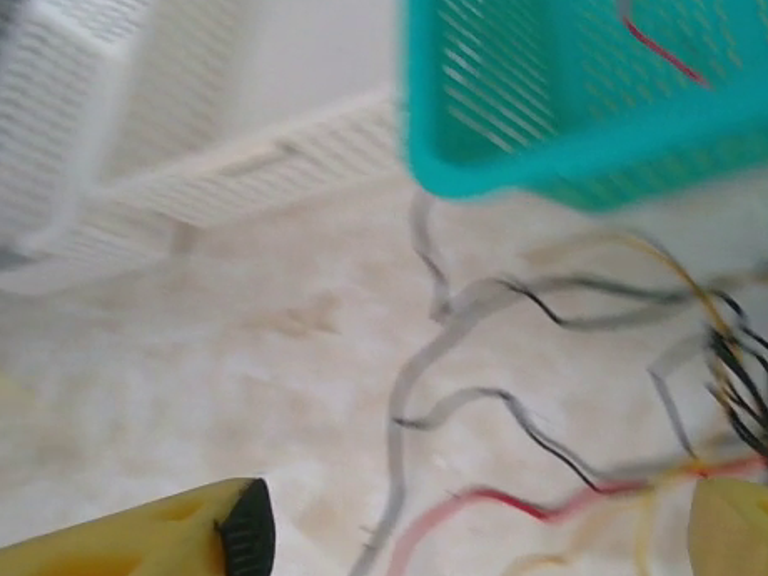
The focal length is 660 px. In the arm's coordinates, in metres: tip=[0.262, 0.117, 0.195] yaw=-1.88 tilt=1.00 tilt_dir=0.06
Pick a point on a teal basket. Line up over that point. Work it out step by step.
Teal basket: pixel (536, 96)
Where the gripper would land: (731, 552)
Error right in the picture ~ -0.054 m
Error up in the picture ~ 0.214 m
Picture right, in the arm's axes = (cos(yaw), sin(yaw)) = (cos(-1.88), sin(-1.88)) = (-0.304, -0.953)
Picture up, in the arm's axes = (-sin(yaw), cos(yaw)) = (0.953, -0.304)
Move = error right * picture right + error up * picture up = -0.054 * (-0.304, -0.953) + 0.214 * (0.953, -0.304) = (0.220, -0.014) m
Target = tip + move = (0.262, 0.117) + (0.220, -0.014) = (0.482, 0.103) m
Length of the move = sqrt(0.220**2 + (-0.014)**2) = 0.220 m
Lined up before moving (within 0.02 m)? 0.220 >= 0.02, so no
